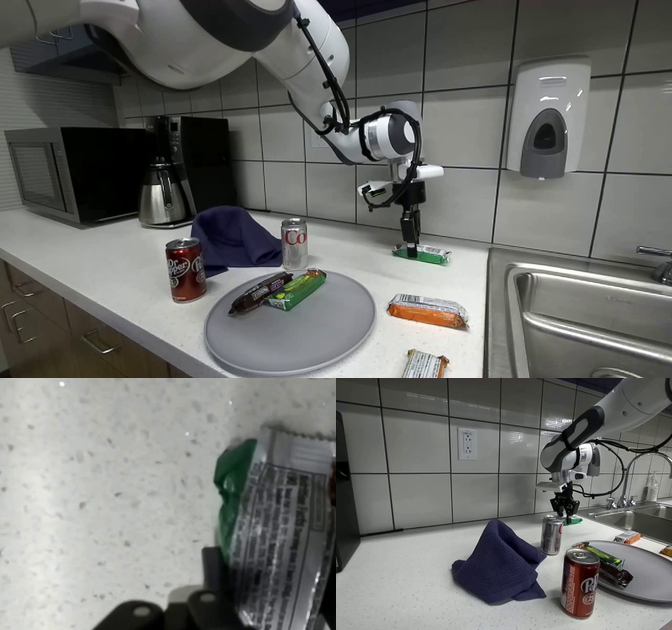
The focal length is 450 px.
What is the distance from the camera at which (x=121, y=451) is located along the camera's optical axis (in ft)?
0.525

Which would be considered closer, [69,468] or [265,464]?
[265,464]

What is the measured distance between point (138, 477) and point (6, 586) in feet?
0.252

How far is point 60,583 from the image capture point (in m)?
0.186

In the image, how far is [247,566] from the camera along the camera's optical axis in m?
0.141

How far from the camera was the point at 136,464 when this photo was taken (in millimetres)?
161

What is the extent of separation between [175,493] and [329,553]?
0.058 m

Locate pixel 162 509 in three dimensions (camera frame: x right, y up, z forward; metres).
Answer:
(-0.002, -0.002, 0.167)

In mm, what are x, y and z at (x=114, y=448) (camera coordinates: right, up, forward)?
(-18, 19, 160)

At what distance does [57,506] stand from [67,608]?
0.047m

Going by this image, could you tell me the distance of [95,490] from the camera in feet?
0.549

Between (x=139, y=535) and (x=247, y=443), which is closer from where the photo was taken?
(x=247, y=443)

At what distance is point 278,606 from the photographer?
0.462 ft

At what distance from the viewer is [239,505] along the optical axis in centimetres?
14.4

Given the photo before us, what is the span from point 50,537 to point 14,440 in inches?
1.55

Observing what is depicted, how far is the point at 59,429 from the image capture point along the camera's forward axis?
0.524 feet

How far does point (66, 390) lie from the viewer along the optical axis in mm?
154

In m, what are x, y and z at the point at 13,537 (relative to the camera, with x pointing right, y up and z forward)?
(-0.061, -0.013, 0.180)

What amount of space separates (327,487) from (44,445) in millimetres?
98

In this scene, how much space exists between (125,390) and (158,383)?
11 mm
